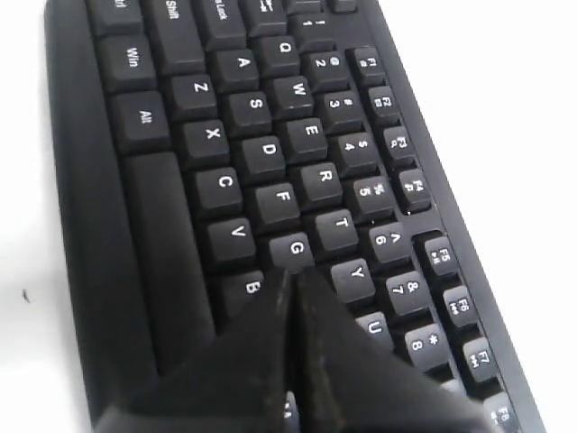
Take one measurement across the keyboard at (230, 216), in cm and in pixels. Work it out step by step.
Real size ≈ 15.0 cm
Edges: (61, 216), (461, 216)
Size in the image = 461 - 61 = 400 px
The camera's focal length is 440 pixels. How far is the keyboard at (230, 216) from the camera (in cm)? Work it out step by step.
Depth = focal length · real size / size in the image = 440 · 15.0 / 400 = 16.5 cm
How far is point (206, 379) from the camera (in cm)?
6.3
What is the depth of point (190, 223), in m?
0.150
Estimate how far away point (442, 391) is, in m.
0.062
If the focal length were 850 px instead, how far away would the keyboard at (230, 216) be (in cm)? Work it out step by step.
Depth = focal length · real size / size in the image = 850 · 15.0 / 400 = 31.9 cm
